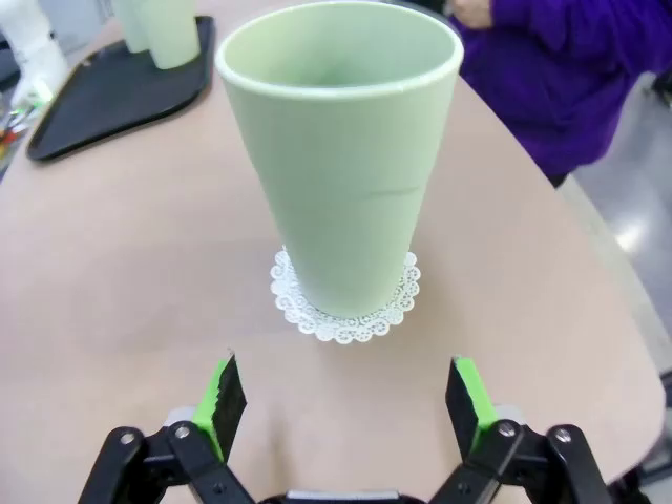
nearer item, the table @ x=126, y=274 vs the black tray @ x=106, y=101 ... The table.
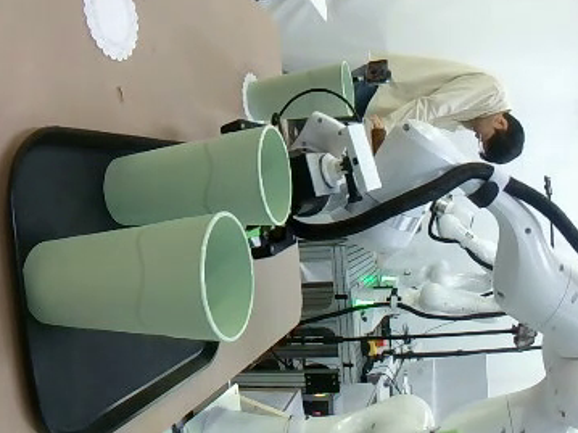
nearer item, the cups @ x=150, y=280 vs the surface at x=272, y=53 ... The cups @ x=150, y=280.
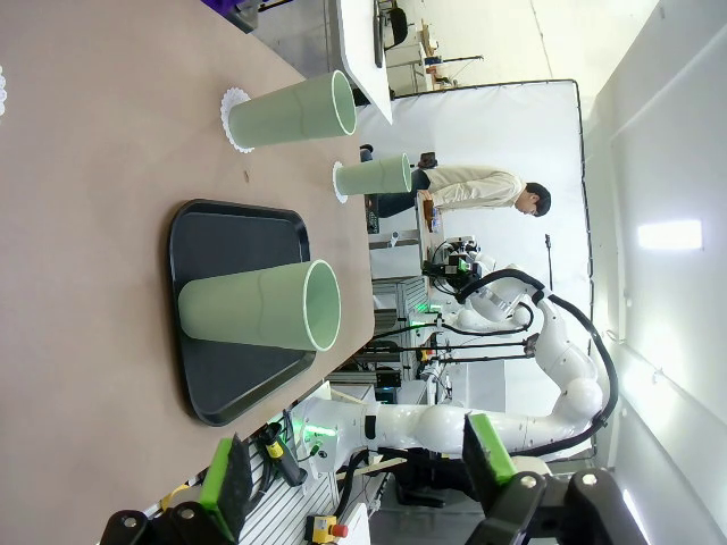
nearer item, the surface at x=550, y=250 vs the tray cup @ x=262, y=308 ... The tray cup @ x=262, y=308.
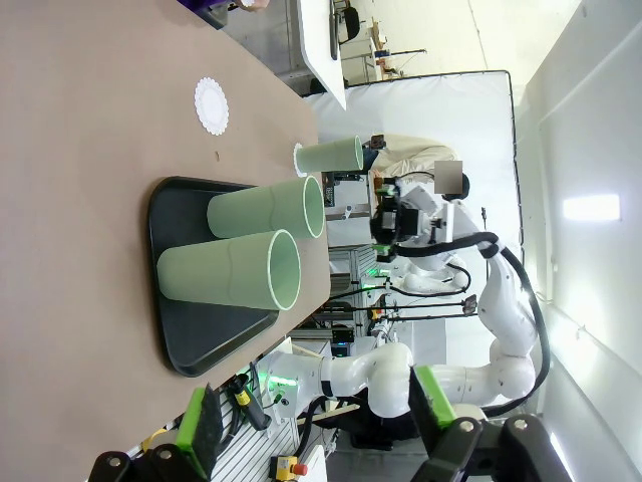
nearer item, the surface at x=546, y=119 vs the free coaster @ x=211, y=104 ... The free coaster @ x=211, y=104.
